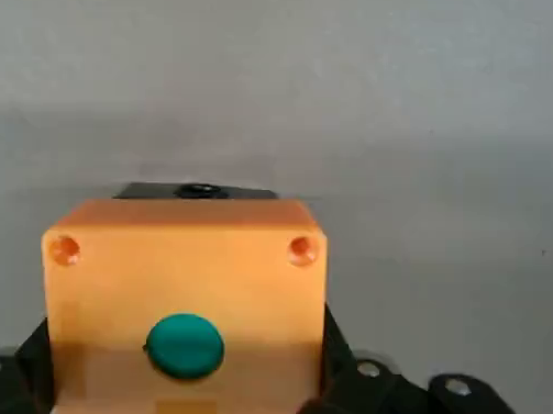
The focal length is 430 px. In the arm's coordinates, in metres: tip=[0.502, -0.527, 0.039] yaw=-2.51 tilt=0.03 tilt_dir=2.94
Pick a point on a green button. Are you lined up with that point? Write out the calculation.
Green button: pixel (185, 346)
Going straight down, the gripper lands at: (195, 312)
Error right in the image ≈ -0.001 m
Error up in the image ≈ 0.008 m, ignoring height (the point only appears below the landing spot because of the viewpoint)
Image right, in the arm's axes = (cos(yaw), sin(yaw)) = (cos(-2.51), sin(-2.51)) = (-0.807, -0.590)
Image up, in the arm's axes = (-sin(yaw), cos(yaw)) = (0.590, -0.807)
Move = error right * image right + error up * image up = -0.001 * (-0.807, -0.590) + 0.008 * (0.590, -0.807) = (0.006, -0.006) m
Target = tip + move = (0.502, -0.527) + (0.006, -0.006) = (0.508, -0.533) m
Distance to move = sqrt(0.006^2 + (-0.006)^2) = 0.008 m
Lined up (within 0.02 m)? 0.008 < 0.02, so yes
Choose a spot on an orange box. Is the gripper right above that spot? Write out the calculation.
Orange box: pixel (183, 300)
Going straight down, the gripper lands at: (195, 312)
Error right in the image ≈ -0.001 m
Error up in the image ≈ 0.022 m
Image right, in the arm's axes = (cos(yaw), sin(yaw)) = (cos(-2.51), sin(-2.51)) = (-0.807, -0.590)
Image up, in the arm's axes = (-sin(yaw), cos(yaw)) = (0.590, -0.807)
Move = error right * image right + error up * image up = -0.001 * (-0.807, -0.590) + 0.022 * (0.590, -0.807) = (0.014, -0.017) m
Target = tip + move = (0.502, -0.527) + (0.014, -0.017) = (0.516, -0.544) m
Distance to move = sqrt(0.014^2 + (-0.017)^2) = 0.022 m
Lined up (within 0.02 m)? 0.022 >= 0.02, so no
